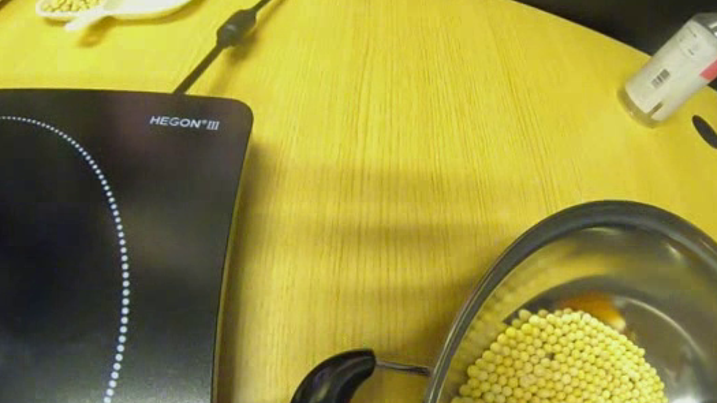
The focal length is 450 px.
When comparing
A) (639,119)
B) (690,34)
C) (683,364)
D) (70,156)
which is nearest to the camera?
(70,156)

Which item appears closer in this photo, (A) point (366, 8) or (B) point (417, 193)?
(B) point (417, 193)

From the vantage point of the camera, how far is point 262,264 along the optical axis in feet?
0.713

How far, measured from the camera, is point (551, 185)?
11.34 inches

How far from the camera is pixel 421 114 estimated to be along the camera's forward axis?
11.90 inches

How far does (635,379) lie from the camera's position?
209mm

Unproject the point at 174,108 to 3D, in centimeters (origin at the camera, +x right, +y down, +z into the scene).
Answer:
(-9.4, -5.5, 20.5)

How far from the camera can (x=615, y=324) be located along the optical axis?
22.4 cm

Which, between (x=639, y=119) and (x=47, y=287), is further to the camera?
(x=639, y=119)

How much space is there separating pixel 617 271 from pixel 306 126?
214 millimetres

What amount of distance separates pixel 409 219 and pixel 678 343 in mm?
200

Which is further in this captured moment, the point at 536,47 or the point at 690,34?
the point at 536,47

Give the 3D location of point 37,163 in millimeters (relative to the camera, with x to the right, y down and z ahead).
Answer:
(-156, -25, 169)

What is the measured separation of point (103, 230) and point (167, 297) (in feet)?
0.147

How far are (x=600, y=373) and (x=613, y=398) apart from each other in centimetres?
2.1

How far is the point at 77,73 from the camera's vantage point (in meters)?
0.261

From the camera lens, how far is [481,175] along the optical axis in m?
0.281

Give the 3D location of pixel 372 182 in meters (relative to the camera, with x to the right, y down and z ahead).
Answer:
(0.008, -0.013, 0.260)

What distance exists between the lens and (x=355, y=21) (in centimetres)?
34.9

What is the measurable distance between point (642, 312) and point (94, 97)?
0.346 metres

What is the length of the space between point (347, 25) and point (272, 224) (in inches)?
8.54

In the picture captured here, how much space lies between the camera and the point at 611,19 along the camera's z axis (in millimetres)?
432

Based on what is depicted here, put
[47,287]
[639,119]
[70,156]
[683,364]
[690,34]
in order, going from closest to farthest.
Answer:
1. [47,287]
2. [70,156]
3. [683,364]
4. [690,34]
5. [639,119]
